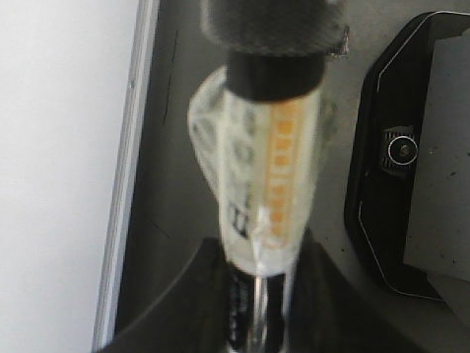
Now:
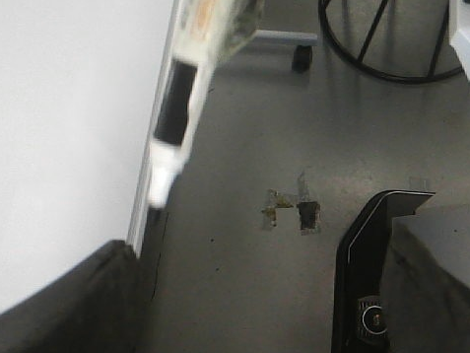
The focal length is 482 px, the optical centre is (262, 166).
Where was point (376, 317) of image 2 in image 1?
[404, 147]
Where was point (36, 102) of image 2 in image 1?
out of view
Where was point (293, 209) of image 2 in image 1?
hidden
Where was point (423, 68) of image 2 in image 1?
out of view
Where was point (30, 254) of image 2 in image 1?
[6, 28]
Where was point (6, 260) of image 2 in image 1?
out of view
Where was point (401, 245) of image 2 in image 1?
on the gripper
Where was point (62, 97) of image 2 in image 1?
out of view
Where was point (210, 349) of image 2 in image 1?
hidden
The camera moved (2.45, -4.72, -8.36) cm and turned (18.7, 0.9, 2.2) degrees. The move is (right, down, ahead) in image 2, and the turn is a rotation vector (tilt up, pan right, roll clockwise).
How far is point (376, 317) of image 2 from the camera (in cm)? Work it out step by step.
Match in image 1: (404, 147)
Lens distortion: small
Corrected for the turn = (404, 147) rotated by (-18.7, -0.9, -2.2) degrees = (403, 302)
Parallax in x = 403 - 376 = 27 px
Pixels from centre = 403 - 262 = 141 px
Depth = (focal length × move right - pixels from centre × move ahead) / parallax = (482 × 2.45 - 141 × (-8.36)) / 27 = (1180.9 - (-1178.76)) / 27 = 2359.66 / 27 = 87.4 cm
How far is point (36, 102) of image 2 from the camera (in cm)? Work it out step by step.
Match in image 1: out of view, so can't triangulate
Depth by eye ≈ 38.6 cm
